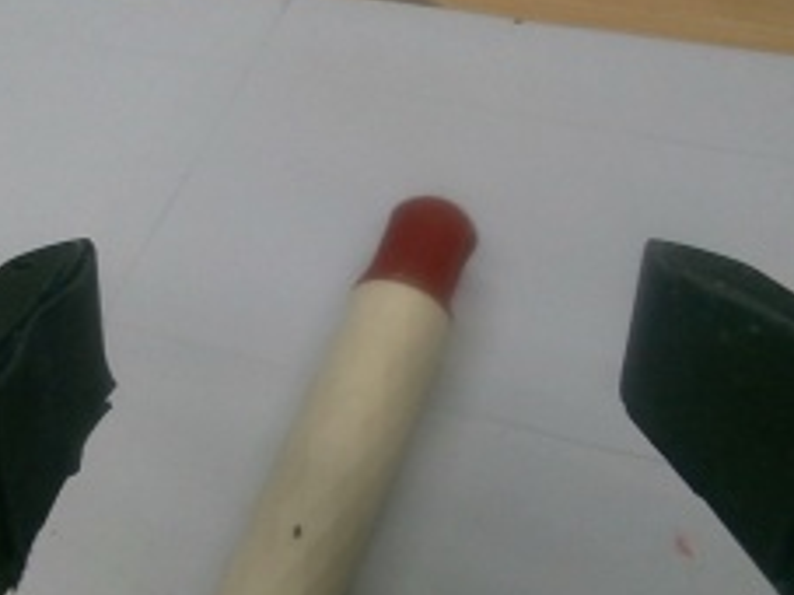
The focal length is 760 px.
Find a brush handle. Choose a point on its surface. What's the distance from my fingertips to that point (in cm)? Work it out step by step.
Where the fingertips would meet: at (363, 310), depth ≈ 11.2 cm
Brush handle: at (334, 442), depth ≈ 14.1 cm
Forward = object depth - fingertip depth = 14.1 - 11.2 = 2.9 cm
Right of the fingertips ≈ -0.3 cm
Down from the fingertips ≈ 2.6 cm
Total distance = sqrt(forward^2 + right^2 + down^2) = sqrt(2.9^2 + (-0.3)^2 + 2.6^2) = 3.9 cm
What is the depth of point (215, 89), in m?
0.24
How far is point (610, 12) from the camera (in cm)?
28.9
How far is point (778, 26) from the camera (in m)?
0.28
